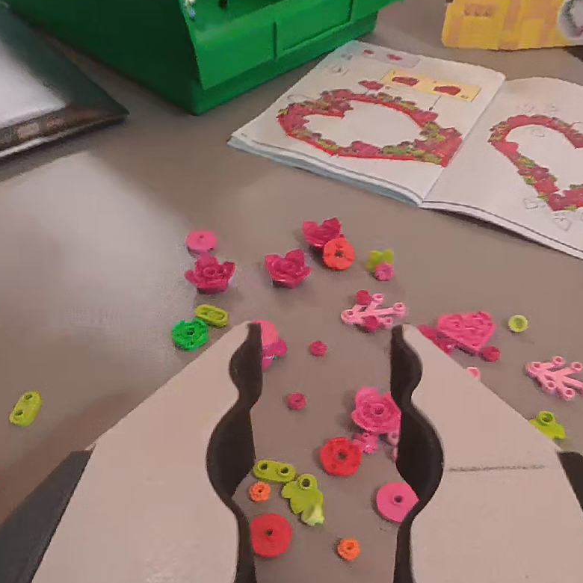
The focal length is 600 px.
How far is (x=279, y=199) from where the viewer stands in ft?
1.160

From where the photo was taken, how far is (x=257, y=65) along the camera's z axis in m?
0.425

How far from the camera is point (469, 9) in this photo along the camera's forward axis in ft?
1.544

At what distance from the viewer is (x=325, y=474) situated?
0.223m

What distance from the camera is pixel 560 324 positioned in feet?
0.918

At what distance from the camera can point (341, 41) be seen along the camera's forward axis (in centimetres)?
48.6
